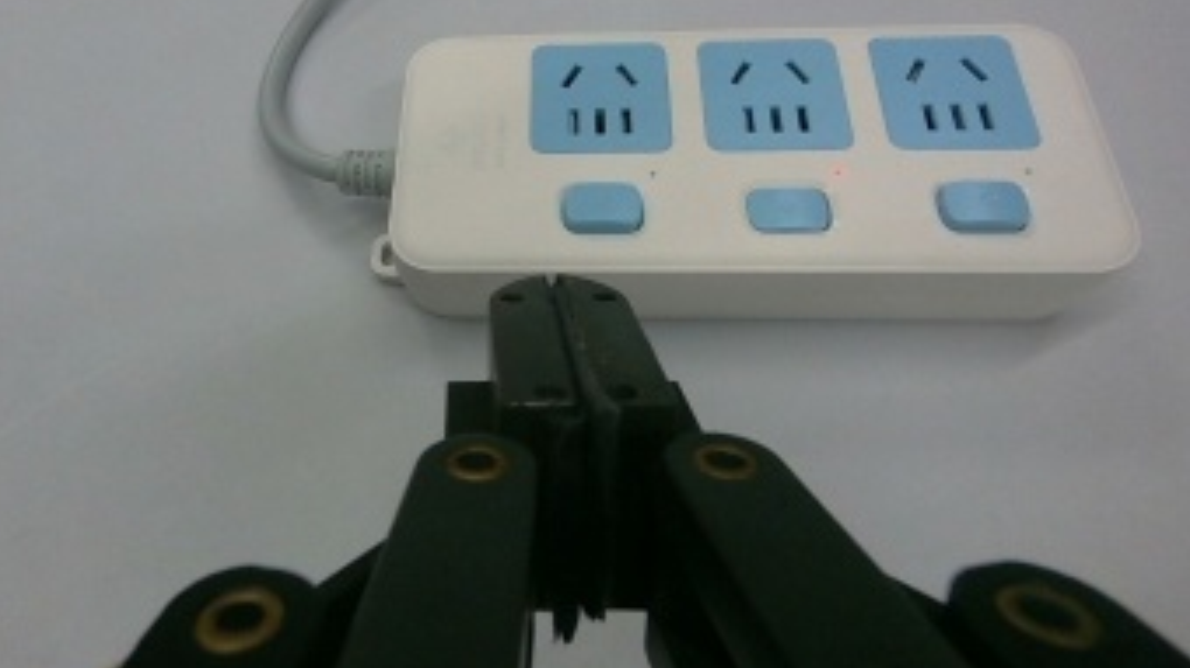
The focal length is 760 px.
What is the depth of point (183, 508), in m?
0.182
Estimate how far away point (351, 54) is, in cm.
24.0
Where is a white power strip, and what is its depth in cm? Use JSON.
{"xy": [764, 169], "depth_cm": 17.6}
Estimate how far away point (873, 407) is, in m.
0.179
